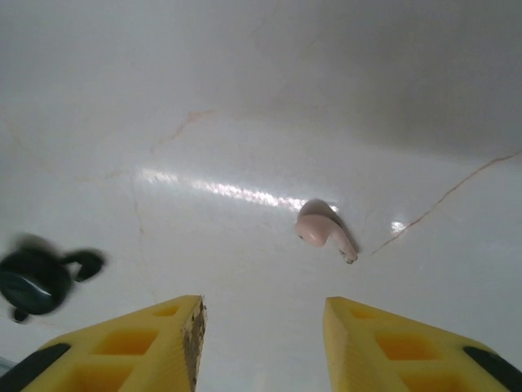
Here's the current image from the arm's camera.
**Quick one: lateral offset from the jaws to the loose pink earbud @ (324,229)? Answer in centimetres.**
right: 3 centimetres

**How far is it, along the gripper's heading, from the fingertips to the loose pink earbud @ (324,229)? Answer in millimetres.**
53 millimetres

